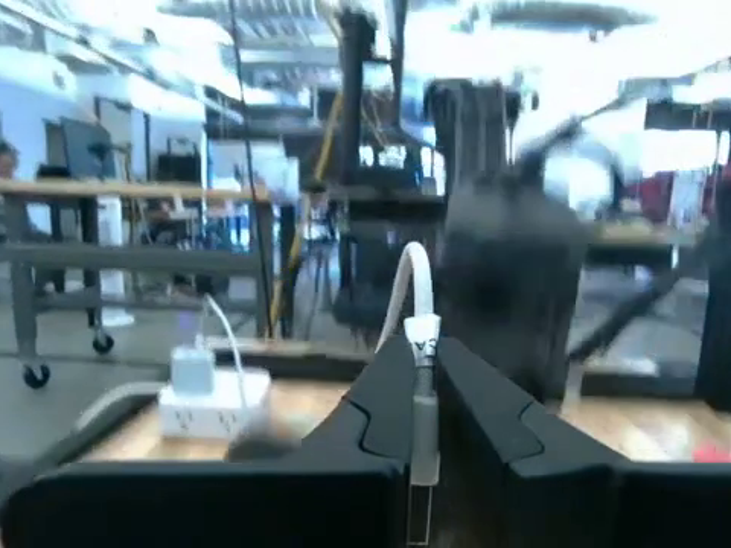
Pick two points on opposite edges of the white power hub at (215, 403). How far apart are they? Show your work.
Physical span: about 10.8 cm
Opposite edges: (158, 400), (266, 406)
Apparent span = sqrt((266 - 158)^2 + (406 - 400)^2) = 108 px
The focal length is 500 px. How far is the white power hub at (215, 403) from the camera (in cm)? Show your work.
Distance from the camera = focal length * physical span / apparent span = 500 * 10.8 / 108 = 50.0 cm
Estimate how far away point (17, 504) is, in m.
0.035
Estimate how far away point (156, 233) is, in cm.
418.5
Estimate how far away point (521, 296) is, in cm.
23.0
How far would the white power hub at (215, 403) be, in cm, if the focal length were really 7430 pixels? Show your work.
Distance from the camera = focal length * physical span / apparent span = 7430 * 10.8 / 108 = 743.0 cm
